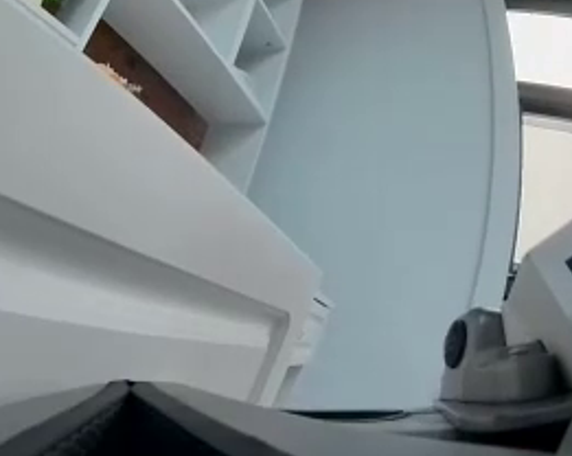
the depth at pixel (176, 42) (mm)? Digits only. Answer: 802
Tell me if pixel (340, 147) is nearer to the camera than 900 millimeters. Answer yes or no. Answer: No.
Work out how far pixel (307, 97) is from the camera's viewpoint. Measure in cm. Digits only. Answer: 150.5
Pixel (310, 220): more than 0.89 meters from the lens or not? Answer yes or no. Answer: Yes.
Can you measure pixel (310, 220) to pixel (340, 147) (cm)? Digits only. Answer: 31.9
